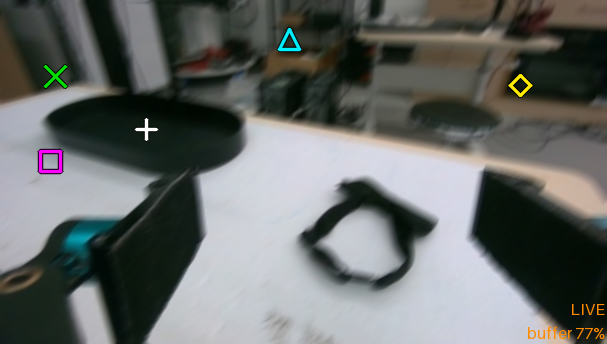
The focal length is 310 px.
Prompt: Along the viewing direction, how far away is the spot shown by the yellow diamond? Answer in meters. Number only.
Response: 2.21

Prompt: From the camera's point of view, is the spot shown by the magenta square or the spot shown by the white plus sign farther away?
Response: spot shown by the white plus sign

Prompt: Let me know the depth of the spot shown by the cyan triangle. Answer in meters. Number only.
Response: 3.30

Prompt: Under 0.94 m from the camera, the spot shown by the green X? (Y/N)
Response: N.

